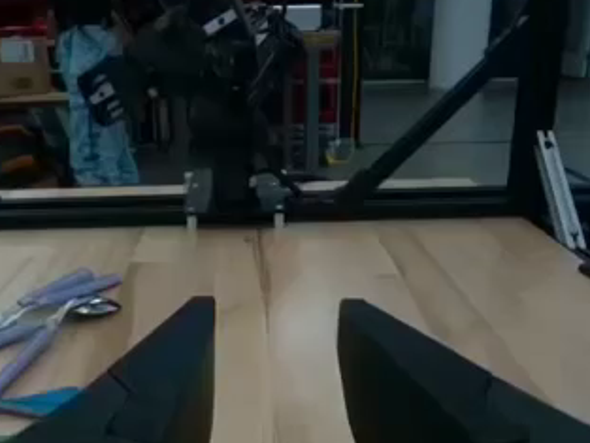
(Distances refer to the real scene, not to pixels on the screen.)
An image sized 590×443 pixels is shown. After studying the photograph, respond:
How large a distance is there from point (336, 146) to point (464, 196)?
2.954 meters

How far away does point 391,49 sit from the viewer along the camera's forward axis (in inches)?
207.19

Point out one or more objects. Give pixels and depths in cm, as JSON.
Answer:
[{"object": "table", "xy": [285, 315], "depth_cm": 53.9}]

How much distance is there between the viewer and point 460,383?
7.5 centimetres

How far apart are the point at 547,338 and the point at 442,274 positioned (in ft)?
0.453

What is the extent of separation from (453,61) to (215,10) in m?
5.095

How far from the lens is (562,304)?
0.571 meters

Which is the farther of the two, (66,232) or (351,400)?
(66,232)

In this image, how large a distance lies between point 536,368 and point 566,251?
26.2 centimetres

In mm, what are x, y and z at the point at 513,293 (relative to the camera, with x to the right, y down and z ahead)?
(202, 67, 591)

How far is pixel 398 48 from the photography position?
5.264 meters

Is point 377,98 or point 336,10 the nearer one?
point 336,10

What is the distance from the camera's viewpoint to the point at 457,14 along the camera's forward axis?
5.194 m

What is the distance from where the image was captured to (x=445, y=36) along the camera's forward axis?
5.241 metres

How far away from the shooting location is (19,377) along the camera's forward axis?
0.437m

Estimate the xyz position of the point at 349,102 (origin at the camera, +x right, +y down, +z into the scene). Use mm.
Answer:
(327, -735, 3844)

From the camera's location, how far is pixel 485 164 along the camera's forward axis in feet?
11.617

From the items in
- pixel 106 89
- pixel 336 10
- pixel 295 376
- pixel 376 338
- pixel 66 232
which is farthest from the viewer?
pixel 336 10
